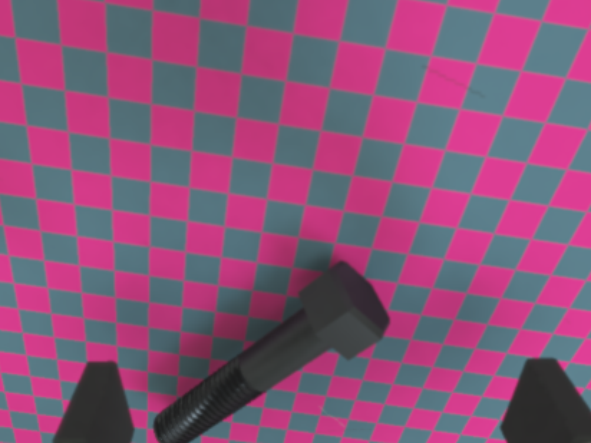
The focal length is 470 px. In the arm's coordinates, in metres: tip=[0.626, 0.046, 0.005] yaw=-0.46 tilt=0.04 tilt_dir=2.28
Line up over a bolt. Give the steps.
Bolt: pixel (281, 353)
Where the gripper would land: (314, 320)
Error right in the picture ~ -0.011 m
Error up in the picture ~ -0.012 m
Picture right, in the arm's axes = (cos(yaw), sin(yaw)) = (cos(-0.46), sin(-0.46)) = (0.896, -0.444)
Picture up, in the arm's axes = (-sin(yaw), cos(yaw)) = (0.444, 0.896)
Move = error right * picture right + error up * picture up = -0.011 * (0.896, -0.444) + (-0.012) * (0.444, 0.896) = (-0.015, -0.006) m
Goal = tip + move = (0.626, 0.046) + (-0.015, -0.006) = (0.611, 0.040) m
Length of the move = sqrt((-0.015)**2 + (-0.006)**2) = 0.016 m
Lined up to begin with (within 0.02 m)? 0.016 < 0.02, so yes
